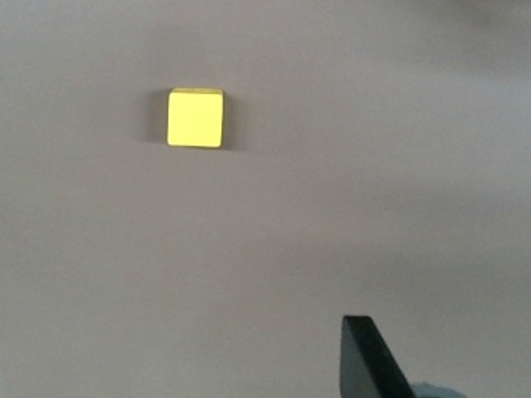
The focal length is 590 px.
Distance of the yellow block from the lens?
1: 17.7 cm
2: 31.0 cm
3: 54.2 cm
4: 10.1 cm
3
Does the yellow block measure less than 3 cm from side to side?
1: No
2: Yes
1
